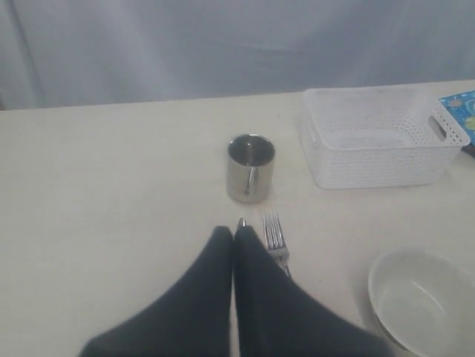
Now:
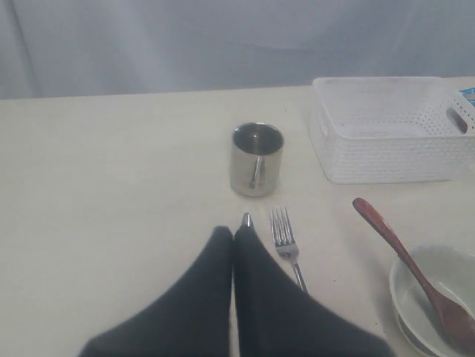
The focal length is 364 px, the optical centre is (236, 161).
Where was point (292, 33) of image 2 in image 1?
[286, 36]
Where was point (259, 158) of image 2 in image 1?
[252, 168]
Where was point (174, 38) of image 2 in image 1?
[172, 42]
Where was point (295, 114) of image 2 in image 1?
[288, 121]
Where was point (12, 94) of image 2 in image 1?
[16, 98]
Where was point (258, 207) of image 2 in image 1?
[252, 212]
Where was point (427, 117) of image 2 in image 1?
[411, 123]
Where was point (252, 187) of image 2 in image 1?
[247, 193]
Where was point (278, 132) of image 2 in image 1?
[270, 143]
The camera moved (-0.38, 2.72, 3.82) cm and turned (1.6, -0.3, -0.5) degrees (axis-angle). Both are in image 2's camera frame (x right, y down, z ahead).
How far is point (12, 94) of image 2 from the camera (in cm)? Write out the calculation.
Same point in image 1: (16, 98)
Lens distortion: small
With the camera's turn undone = (16, 98) rotated by (-1.6, 0.3, 0.5) degrees = (20, 107)
Disparity in y = 107 - 94 = 13 px
Pixels from centre = 107 - 161 = -54 px
Depth = (focal length * move down - pixels from centre * move ahead) / disparity = (364 * 2.72 - (-54) * 3.82) / 13 = (990.08 - (-206.28)) / 13 = 1196.36 / 13 = 92.0 cm
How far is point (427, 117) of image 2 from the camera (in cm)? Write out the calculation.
Same point in image 1: (411, 123)
Lens distortion: small
With the camera's turn undone = (411, 123) rotated by (-1.6, 0.3, 0.5) degrees = (413, 135)
Disparity in y = 135 - 117 = 18 px
Pixels from centre = 135 - 161 = -26 px
Depth = (focal length * move down - pixels from centre * move ahead) / disparity = (364 * 2.72 - (-26) * 3.82) / 18 = (990.08 - (-99.32)) / 18 = 1089.4 / 18 = 60.5 cm
